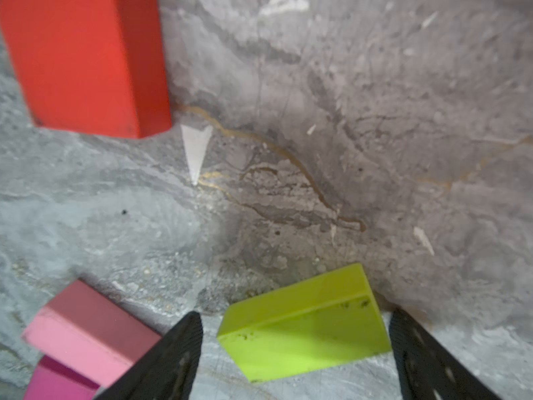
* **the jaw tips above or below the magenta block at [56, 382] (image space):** above
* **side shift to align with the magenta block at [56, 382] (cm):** left: 12
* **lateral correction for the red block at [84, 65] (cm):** left: 5
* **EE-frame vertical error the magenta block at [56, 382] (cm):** down: 3
